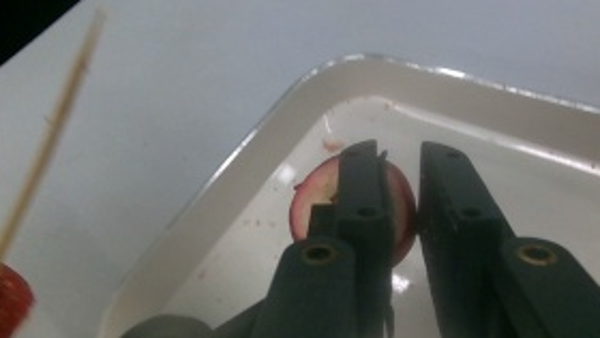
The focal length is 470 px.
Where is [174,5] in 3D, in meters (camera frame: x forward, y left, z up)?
(0.344, 0.089, 0.118)

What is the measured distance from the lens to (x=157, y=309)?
178mm

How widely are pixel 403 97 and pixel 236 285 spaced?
95mm

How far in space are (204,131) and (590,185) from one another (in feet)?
0.569

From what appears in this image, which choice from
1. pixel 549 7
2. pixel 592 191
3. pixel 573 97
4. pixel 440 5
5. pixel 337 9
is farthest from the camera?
pixel 337 9

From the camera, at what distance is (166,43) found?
314 millimetres

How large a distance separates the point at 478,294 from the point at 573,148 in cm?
8.8

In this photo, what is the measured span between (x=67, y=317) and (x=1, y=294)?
0.090m

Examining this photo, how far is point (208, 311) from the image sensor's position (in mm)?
170

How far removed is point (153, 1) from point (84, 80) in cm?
8.3

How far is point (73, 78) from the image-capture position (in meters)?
0.344

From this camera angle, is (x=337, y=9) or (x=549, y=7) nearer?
(x=549, y=7)

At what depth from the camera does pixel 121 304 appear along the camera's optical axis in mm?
171

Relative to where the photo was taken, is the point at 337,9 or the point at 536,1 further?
the point at 337,9

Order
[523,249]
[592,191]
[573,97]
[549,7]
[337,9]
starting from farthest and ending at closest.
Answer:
[337,9] → [549,7] → [573,97] → [592,191] → [523,249]

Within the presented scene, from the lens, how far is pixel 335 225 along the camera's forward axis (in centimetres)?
8.1

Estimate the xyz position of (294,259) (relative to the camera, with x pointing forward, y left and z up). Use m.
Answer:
(0.070, 0.001, -0.013)

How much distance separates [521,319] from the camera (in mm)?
58

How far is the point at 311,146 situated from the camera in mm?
194

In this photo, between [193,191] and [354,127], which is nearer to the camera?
[354,127]

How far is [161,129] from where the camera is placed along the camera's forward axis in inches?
10.09

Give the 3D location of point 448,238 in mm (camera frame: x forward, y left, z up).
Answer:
(76, -25, -12)

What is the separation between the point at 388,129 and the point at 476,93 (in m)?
0.038
